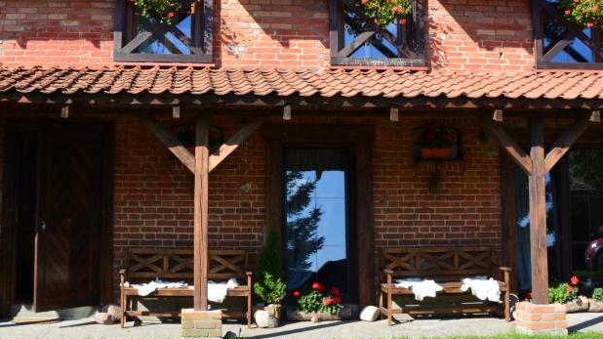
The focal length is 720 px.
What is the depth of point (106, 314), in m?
9.26
